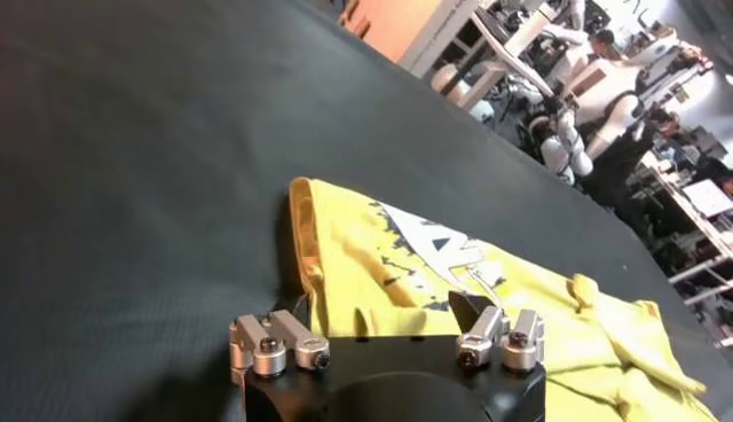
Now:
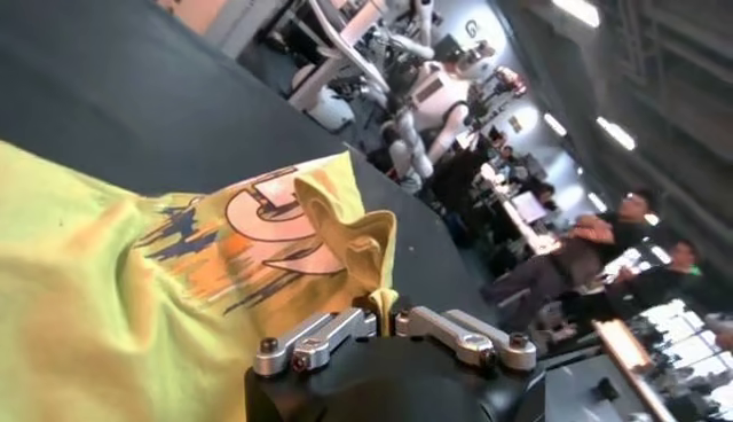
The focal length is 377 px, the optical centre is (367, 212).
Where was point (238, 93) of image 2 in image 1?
[487, 147]
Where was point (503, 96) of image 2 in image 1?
[679, 75]
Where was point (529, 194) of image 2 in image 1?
[707, 182]
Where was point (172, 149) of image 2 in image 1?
[485, 211]
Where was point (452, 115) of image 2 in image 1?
[618, 107]
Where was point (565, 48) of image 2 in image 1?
out of view
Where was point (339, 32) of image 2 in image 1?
[503, 45]
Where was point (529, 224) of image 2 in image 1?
[708, 218]
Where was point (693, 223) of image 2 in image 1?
out of view
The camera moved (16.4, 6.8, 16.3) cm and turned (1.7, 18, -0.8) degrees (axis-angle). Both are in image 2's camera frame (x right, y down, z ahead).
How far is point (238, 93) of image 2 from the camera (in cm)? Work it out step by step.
In image 1: (487, 147)
Lens distortion: small
Corrected for the turn = (487, 147) rotated by (-1.7, -18, 0.8) degrees = (365, 162)
Disparity in x = 365 - 238 = 127 px
Pixels from centre = 365 - 367 = -2 px
Depth = (focal length * move right - pixels from centre * move ahead) / disparity = (377 * 16.4 - (-2) * 16.3) / 127 = (6182.8 - (-32.6)) / 127 = 6215.4 / 127 = 48.9 cm
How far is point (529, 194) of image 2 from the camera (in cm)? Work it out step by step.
In image 1: (707, 182)
Lens distortion: small
Corrected for the turn = (707, 182) rotated by (-1.7, -18, 0.8) degrees = (535, 201)
Disparity in y = 201 - 194 = 7 px, too small to triangulate
Depth: about 368.9 cm
